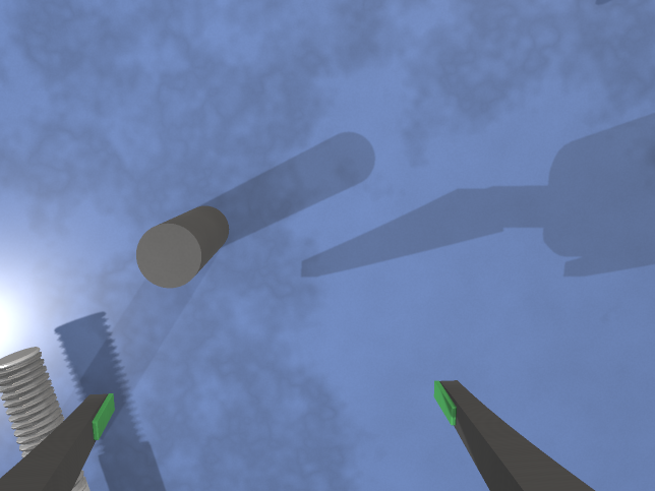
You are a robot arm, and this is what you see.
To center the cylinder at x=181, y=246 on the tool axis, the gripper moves 2.9 cm left and 4.7 cm up.
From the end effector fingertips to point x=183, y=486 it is 11.4 cm.
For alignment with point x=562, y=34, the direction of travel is right.
